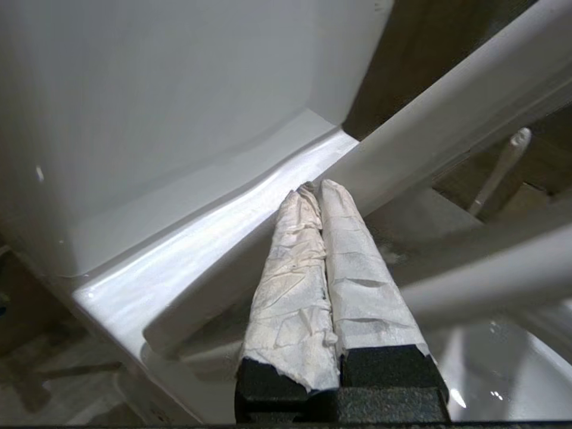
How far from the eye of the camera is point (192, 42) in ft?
0.721

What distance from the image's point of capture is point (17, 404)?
628mm

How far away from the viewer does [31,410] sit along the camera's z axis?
625 millimetres

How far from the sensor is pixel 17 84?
16.4 centimetres

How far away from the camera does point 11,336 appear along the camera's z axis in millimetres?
659

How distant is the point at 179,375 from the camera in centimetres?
25.4

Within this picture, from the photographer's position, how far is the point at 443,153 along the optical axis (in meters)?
0.143

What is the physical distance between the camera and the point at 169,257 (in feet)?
0.973

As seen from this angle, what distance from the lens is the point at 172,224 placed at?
11.83 inches
